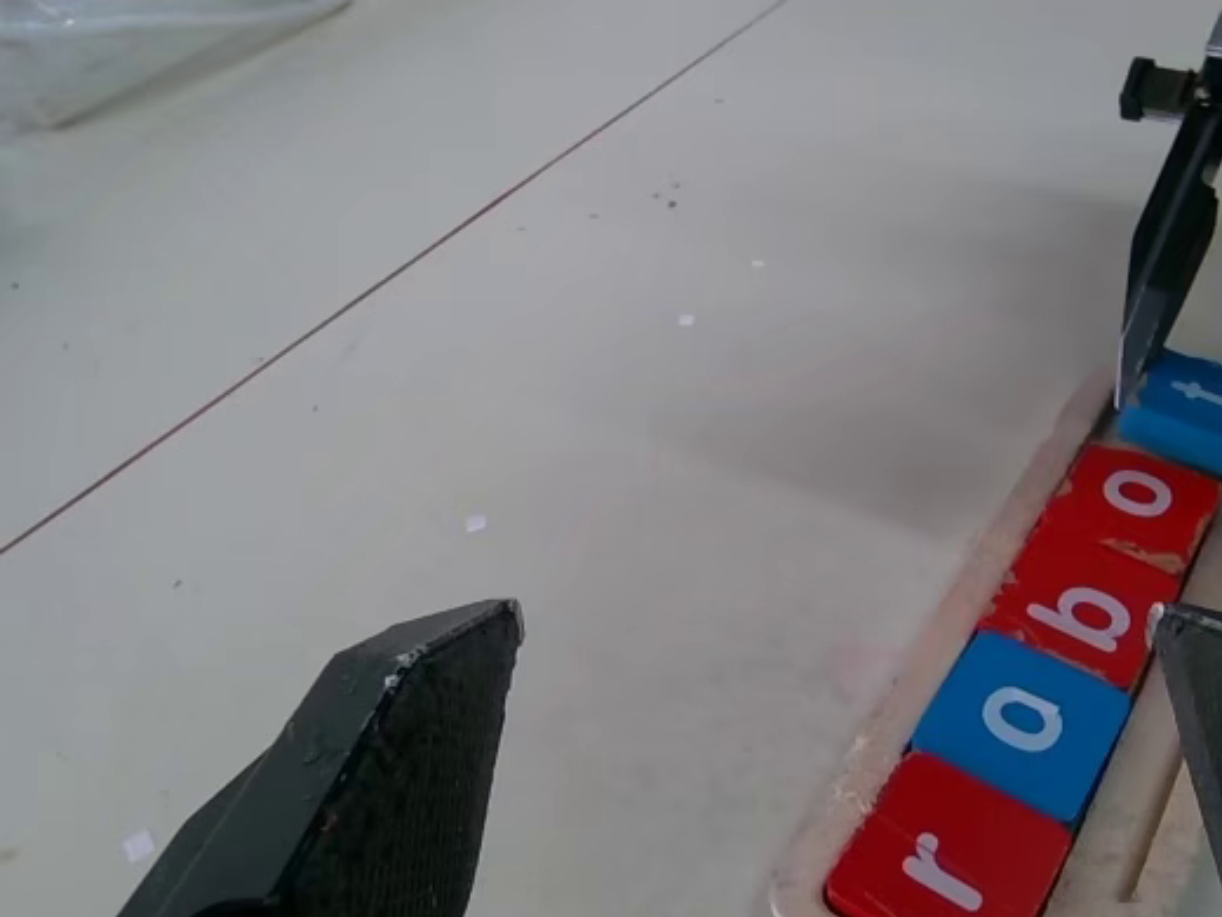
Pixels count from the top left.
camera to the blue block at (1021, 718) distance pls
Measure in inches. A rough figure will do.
7 in.
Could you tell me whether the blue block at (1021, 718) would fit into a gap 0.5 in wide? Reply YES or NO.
NO.
